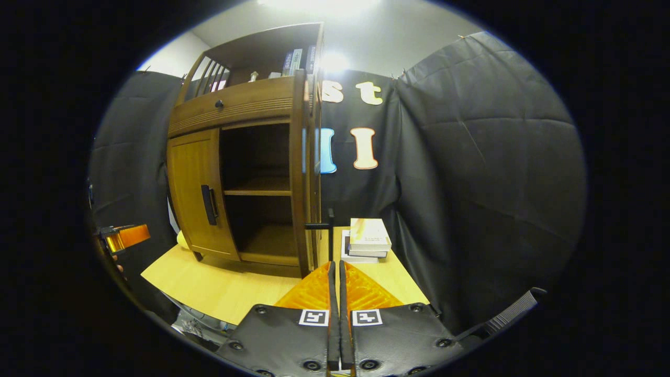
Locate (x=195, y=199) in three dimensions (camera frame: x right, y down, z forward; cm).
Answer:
(-46.5, 2.5, 41.0)

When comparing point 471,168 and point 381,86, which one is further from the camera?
point 381,86

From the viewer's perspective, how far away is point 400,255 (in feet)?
3.37

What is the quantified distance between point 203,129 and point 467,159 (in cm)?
99.6

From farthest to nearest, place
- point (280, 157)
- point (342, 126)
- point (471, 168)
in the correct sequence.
point (342, 126), point (280, 157), point (471, 168)

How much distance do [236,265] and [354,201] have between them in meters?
0.81

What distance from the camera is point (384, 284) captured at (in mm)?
490

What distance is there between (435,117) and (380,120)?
16.83 inches

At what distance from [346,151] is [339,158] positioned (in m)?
0.07

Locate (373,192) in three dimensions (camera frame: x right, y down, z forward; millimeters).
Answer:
(262, 3, 1138)

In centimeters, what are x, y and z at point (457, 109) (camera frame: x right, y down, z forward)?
(56.7, -44.1, 53.2)

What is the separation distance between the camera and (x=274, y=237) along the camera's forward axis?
2.101ft

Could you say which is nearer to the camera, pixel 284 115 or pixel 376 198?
pixel 284 115

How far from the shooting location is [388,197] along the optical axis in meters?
1.12

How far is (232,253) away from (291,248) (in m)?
0.22

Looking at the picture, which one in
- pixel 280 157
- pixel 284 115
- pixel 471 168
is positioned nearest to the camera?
pixel 284 115

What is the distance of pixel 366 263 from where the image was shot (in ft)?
2.06

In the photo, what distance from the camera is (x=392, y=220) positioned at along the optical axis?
3.825ft

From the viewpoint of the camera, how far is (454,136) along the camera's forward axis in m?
0.60

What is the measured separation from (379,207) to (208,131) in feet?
3.58

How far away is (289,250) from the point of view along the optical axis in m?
0.57

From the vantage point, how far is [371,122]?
3.387ft
